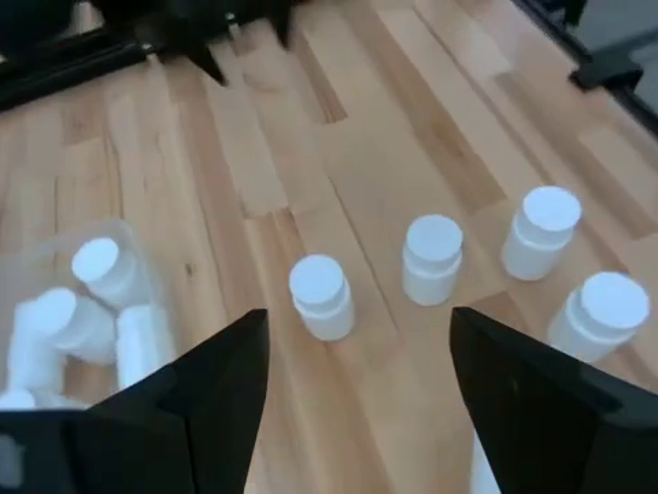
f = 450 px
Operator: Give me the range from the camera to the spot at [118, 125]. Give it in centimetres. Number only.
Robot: 50.1
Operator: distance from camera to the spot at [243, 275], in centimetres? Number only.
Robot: 37.9
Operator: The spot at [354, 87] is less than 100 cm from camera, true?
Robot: yes
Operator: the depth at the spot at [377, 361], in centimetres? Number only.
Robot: 32.5
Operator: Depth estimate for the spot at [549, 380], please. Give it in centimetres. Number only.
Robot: 6.8
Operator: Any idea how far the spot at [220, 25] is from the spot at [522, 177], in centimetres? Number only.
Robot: 40.9
